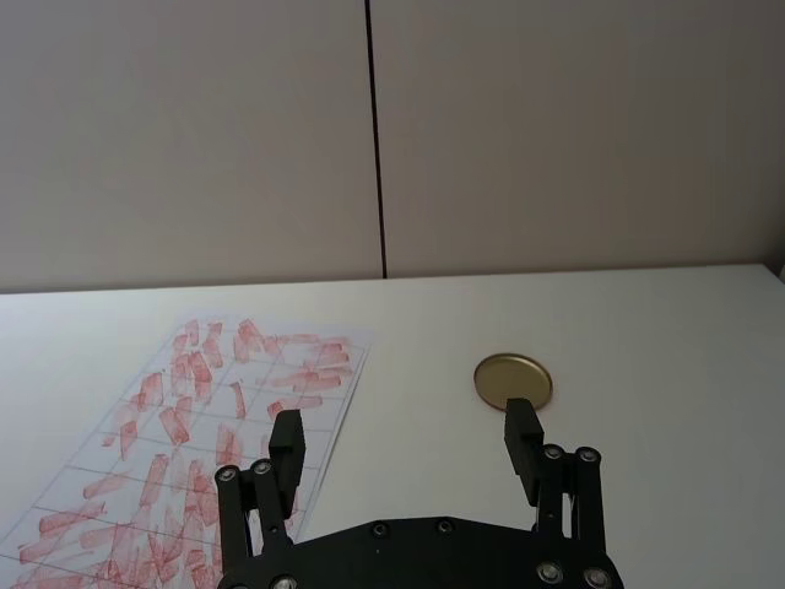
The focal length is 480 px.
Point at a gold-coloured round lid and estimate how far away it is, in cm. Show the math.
Location: (505, 377)
Endpoints: (475, 381), (551, 381)
Size in pixels = 551 - 475 = 76 px
Physical size ≈ 6.4 cm
Depth = focal length · physical size / size in pixels = 480 · 6.4 / 76 = 40.4 cm
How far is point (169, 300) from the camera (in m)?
0.522
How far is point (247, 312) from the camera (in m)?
0.499
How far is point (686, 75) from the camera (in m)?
0.408
